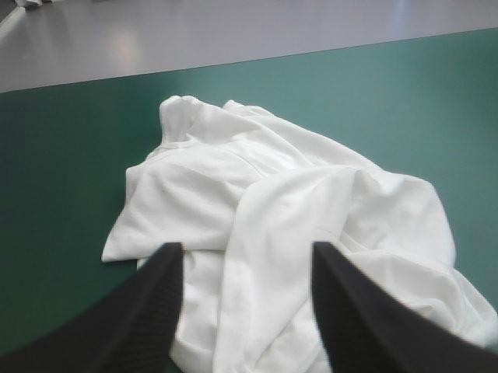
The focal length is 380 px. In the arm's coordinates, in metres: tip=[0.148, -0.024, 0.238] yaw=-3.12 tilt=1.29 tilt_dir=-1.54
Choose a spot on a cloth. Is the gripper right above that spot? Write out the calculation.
Cloth: at (239, 184)
Where the gripper would land: below the image
Error right in the image: about -0.014 m
Error up in the image: about 0.226 m
Image right, in the arm's axes = (cos(yaw), sin(yaw)) = (cos(-3.12), sin(-3.12)) = (-1.000, -0.022)
Image up, in the arm's axes = (-sin(yaw), cos(yaw)) = (0.022, -1.000)
Move = error right * image right + error up * image up = -0.014 * (-1.000, -0.022) + 0.226 * (0.022, -1.000) = (0.019, -0.226) m
New position = tip + move = (0.148, -0.024) + (0.019, -0.226) = (0.167, -0.250) m
Distance to move = sqrt(0.019^2 + (-0.226)^2) = 0.227 m
Lined up (within 0.02 m)? 0.227 >= 0.02, so no
